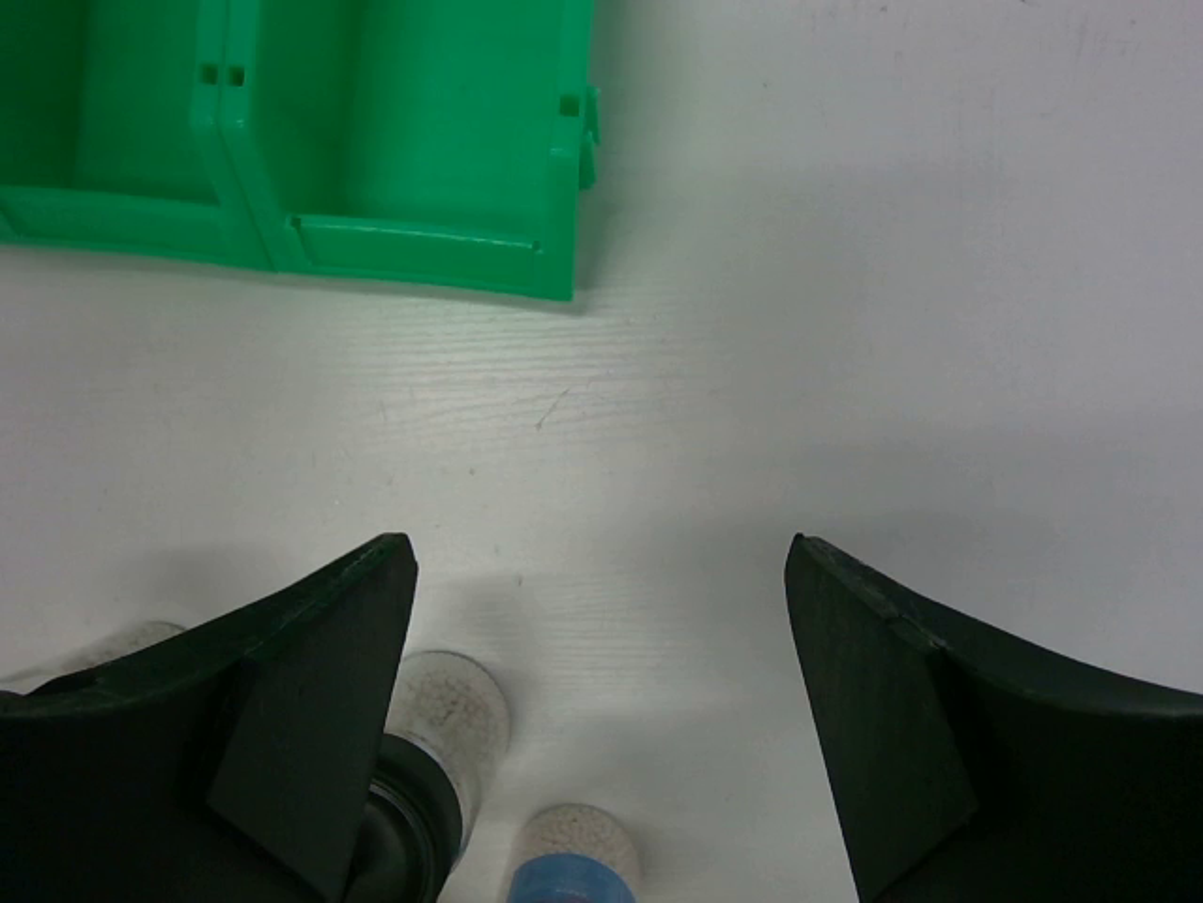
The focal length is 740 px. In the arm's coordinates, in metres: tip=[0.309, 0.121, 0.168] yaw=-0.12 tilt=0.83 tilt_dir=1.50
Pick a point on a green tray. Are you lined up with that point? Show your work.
Green tray: pixel (382, 140)
Where the gripper would land if lowered straight down: (623, 486)
Offset right in the picture ≈ -0.103 m
Offset up in the picture ≈ 0.150 m
Picture right, in the arm's axes = (cos(yaw), sin(yaw)) = (cos(-0.12), sin(-0.12)) = (0.993, -0.120)
Picture up, in the arm's axes = (-sin(yaw), cos(yaw)) = (0.120, 0.993)
Move = offset right * picture right + offset up * picture up = -0.103 * (0.993, -0.120) + 0.150 * (0.120, 0.993) = (-0.084, 0.161) m
Goal = tip + move = (0.309, 0.121) + (-0.084, 0.161) = (0.225, 0.282) m
Length of the move = sqrt((-0.084)^2 + 0.161^2) = 0.182 m
Lined up (within 0.02 m)? 0.182 >= 0.02, so no
